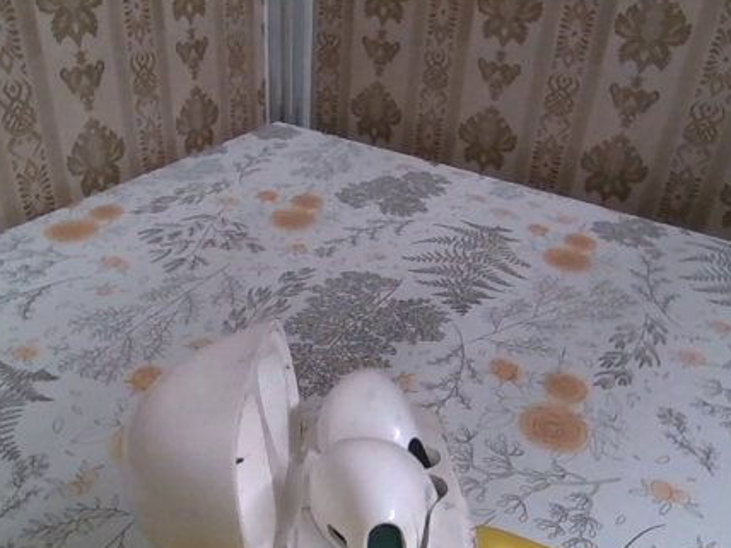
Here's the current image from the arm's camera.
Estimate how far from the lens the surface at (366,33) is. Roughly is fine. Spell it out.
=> thirty-one inches
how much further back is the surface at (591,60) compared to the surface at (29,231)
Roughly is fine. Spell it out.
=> five inches
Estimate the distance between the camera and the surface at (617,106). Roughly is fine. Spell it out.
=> twenty-six inches
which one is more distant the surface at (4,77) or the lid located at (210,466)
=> the surface at (4,77)
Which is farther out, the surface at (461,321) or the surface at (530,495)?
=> the surface at (461,321)
